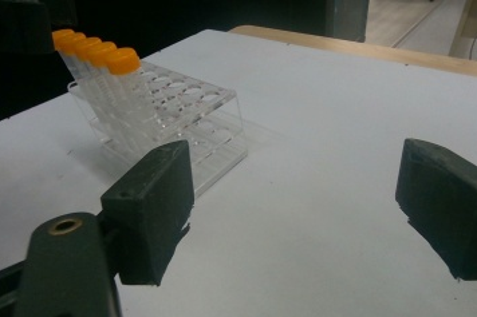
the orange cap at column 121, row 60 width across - 2 cm
